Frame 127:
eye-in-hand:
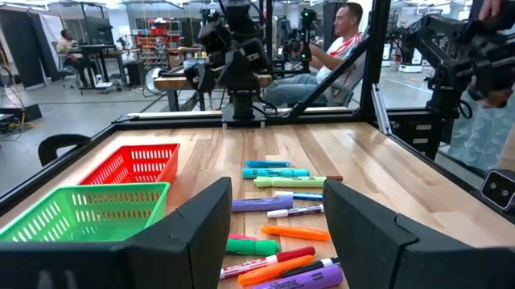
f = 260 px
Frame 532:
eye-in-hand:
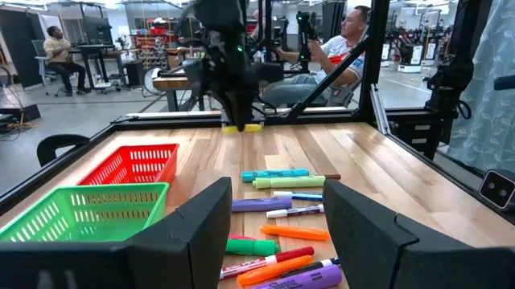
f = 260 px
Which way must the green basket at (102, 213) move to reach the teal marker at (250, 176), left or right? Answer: right
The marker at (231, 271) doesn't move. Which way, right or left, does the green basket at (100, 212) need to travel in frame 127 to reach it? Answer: right
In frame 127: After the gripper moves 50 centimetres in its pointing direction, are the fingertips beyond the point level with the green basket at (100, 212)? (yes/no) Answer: yes
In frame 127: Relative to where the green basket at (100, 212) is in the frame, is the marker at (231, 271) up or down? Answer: down
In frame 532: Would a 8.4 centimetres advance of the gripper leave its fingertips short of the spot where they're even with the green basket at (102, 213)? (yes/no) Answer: yes
